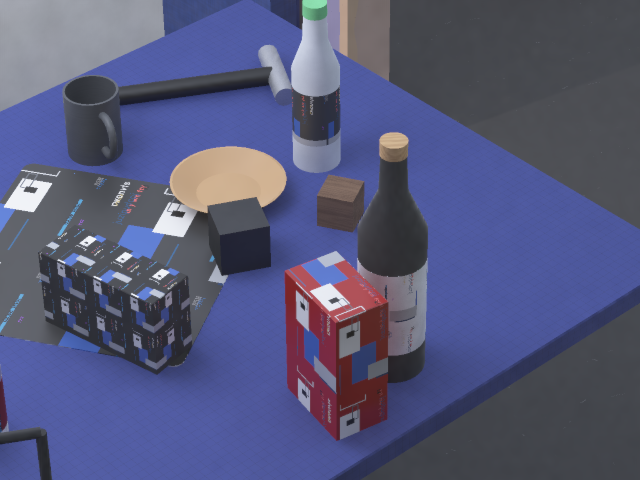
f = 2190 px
### the depth at the cube at (239, 236)? Roughly is fine.
2.6 metres

### Estimate the real-world distance between the cube at (239, 236) and the bottle at (397, 258). Roughly is fine.
0.3 metres

### How far is it from the spot at (352, 353) over to the box at (116, 299)? Roughly is fine.
0.3 metres

### What's the camera's distance to the bottle at (397, 258)? Roughly is fine.
2.3 metres

### Range to the spot at (346, 391)? Roughly is fine.
2.3 metres

### the depth at the spot at (458, 179)? Roughly is fine.
2.7 metres

### the spot at (352, 353) further than 3 metres from cam
No

### What is the distance between the camera and the box at (116, 299)? Roughly is fine.
2.4 metres

